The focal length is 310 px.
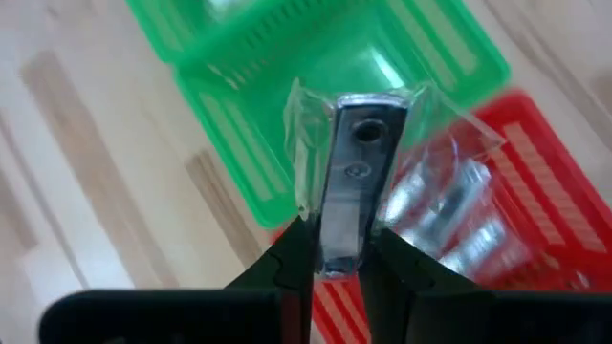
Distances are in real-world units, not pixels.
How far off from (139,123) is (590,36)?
1.064 feet

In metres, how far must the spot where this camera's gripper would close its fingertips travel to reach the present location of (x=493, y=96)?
0.110

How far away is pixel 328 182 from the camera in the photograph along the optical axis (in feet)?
0.233

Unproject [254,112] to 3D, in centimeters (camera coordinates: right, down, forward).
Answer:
(-3.8, -4.5, 23.1)

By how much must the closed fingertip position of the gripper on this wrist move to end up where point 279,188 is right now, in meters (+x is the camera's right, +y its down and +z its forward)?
(-0.028, -0.008, 0.102)

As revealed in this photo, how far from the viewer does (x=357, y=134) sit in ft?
0.204

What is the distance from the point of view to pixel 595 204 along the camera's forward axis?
146 millimetres

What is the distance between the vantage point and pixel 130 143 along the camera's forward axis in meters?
0.252

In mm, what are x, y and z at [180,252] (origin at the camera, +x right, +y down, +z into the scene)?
(-99, 62, 244)

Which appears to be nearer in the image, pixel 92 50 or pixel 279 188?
pixel 279 188

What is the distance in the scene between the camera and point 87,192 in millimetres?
258

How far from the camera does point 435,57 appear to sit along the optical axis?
0.194 meters

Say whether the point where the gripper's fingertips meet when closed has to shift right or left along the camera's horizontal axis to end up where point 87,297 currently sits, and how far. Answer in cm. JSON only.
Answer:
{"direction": "left", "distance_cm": 3.5}

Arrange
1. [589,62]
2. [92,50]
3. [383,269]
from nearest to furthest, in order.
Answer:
1. [383,269]
2. [589,62]
3. [92,50]

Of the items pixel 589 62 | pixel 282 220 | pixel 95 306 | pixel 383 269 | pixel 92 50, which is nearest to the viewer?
pixel 95 306

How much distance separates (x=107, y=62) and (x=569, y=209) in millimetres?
336

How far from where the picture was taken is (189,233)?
24.3 cm

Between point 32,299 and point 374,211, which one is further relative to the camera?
point 32,299

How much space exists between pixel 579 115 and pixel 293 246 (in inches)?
8.73

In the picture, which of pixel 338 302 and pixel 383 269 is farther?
pixel 338 302

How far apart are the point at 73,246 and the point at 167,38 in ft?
0.635

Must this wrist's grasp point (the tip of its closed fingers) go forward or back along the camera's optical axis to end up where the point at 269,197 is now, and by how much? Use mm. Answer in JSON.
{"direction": "forward", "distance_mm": 81}

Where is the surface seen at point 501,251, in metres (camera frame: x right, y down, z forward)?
(0.128, 0.051, 0.201)

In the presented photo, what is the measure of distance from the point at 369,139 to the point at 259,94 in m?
0.182

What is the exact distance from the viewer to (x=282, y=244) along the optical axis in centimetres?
8.0

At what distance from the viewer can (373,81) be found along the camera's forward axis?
0.713ft

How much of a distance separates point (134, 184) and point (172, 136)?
5.2cm
